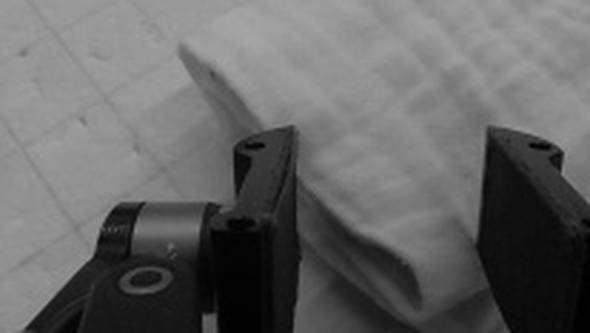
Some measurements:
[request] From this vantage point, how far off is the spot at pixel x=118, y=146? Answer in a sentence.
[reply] Its depth is about 13.1 cm.
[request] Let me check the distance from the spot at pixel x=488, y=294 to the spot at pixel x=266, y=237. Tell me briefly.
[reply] About 4.5 cm.
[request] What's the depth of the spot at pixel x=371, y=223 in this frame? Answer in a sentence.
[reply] I'd estimate 9.9 cm.
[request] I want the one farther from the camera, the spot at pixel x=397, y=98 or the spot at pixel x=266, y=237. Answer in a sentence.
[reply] The spot at pixel x=397, y=98 lies farther out.
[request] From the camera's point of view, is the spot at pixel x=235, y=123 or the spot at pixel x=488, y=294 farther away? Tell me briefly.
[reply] the spot at pixel x=235, y=123
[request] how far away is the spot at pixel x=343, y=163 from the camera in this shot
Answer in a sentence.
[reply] I'd say 10.7 cm.
